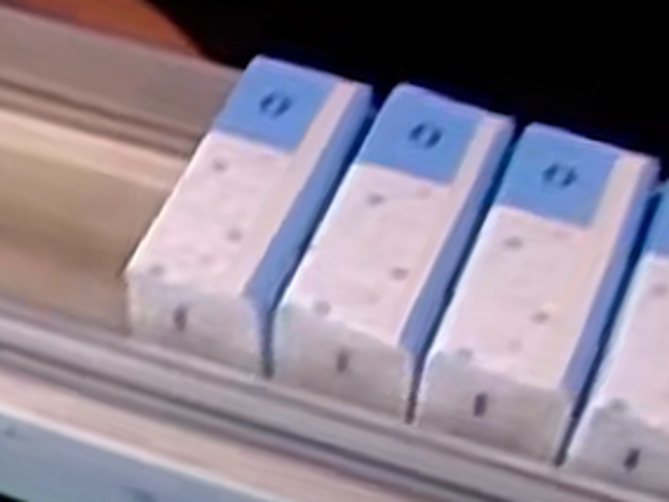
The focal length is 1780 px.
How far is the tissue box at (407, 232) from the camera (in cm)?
78.9
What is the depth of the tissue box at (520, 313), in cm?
75.8
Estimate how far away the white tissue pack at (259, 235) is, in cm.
79.2
